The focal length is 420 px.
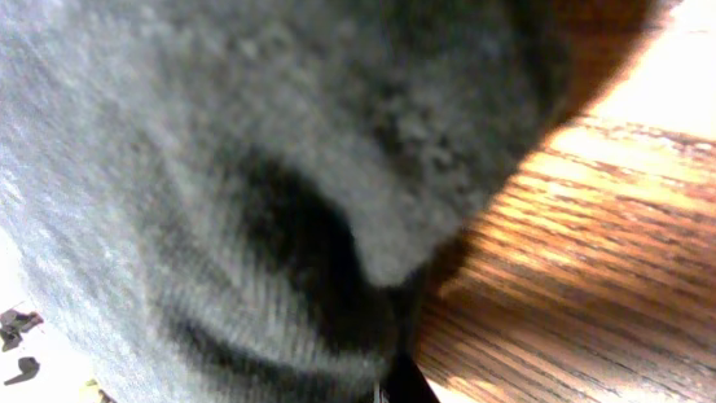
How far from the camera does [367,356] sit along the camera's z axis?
0.237ft

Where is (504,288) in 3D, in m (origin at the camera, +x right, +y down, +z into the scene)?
(0.022, 0.013, 0.063)

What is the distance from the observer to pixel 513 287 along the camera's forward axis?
6.2 cm

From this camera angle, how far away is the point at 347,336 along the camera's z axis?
0.070 metres

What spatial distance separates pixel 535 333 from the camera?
6.3 cm

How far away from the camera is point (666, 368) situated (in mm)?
50

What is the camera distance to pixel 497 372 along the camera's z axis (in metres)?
0.074

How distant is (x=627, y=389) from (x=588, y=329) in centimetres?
1.0

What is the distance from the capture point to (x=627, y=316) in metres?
0.050

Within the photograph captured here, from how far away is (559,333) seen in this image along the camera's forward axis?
0.059 meters

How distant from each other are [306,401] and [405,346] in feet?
0.070

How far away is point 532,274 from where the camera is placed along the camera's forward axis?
0.058m

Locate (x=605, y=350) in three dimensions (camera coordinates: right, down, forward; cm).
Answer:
(3.4, 2.0, 5.5)

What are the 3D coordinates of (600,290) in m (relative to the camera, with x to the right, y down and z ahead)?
(0.031, 0.011, 0.051)

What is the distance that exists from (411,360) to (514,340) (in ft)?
0.069
